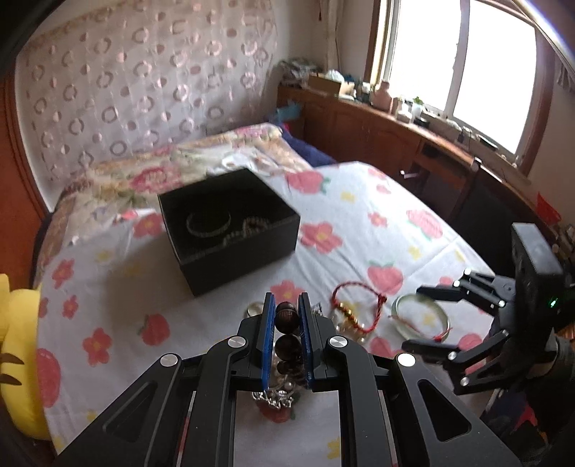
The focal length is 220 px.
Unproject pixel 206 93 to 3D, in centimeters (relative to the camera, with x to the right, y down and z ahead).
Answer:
(-70.4, -131.9, 150.6)

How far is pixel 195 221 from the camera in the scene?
10.72 inches

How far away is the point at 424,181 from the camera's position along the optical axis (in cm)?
125.0

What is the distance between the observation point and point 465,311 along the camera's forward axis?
0.22 meters

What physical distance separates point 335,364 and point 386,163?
1.50 m

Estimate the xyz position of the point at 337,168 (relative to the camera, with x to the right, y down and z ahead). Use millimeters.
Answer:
(103, -156, 428)

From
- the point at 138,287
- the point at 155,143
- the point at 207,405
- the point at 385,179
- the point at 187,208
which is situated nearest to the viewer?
the point at 207,405

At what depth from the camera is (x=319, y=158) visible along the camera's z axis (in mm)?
1068

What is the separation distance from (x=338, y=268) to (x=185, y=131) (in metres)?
2.00

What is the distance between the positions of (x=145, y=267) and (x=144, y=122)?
1847 millimetres

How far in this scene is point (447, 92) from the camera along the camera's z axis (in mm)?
1029

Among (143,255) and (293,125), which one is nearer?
(143,255)

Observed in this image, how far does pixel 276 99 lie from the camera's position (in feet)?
6.20

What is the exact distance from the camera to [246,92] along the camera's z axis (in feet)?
5.49

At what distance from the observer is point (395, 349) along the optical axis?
0.19 meters

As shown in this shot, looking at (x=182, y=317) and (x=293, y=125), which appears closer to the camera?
(x=182, y=317)

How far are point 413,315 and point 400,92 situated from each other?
194.2cm

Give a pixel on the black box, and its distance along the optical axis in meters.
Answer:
(230, 230), 0.274 meters
